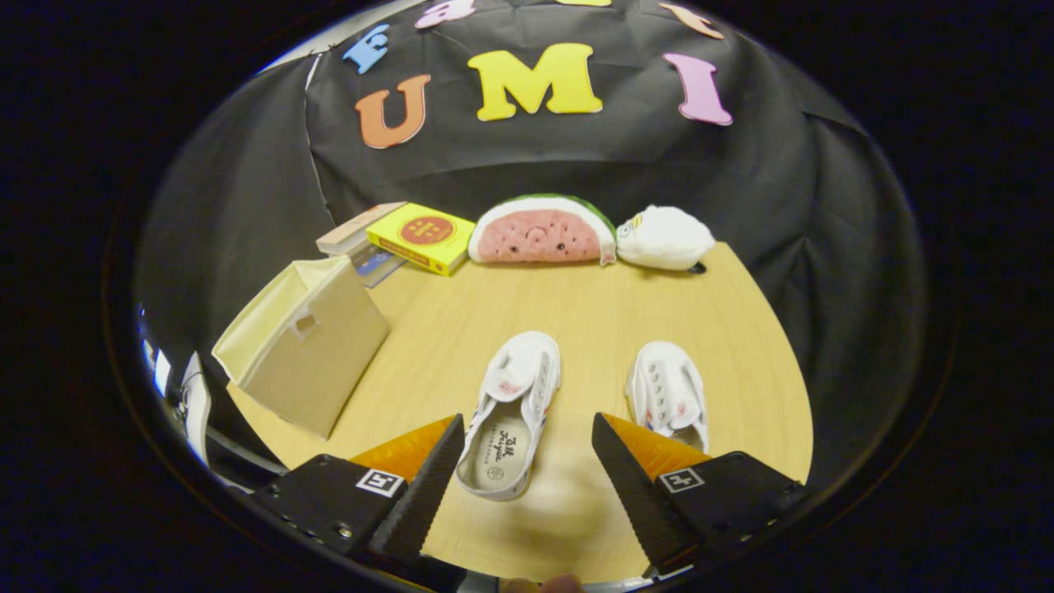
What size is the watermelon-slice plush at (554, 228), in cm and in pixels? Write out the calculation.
Physical span ≈ 27.2 cm
Endpoints: (476, 227), (615, 230)
Span in pixels = √((615 − 476)² + (230 − 227)²) = 139 px
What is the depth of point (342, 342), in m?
0.30
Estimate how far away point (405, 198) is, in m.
0.78
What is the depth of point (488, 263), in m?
0.58
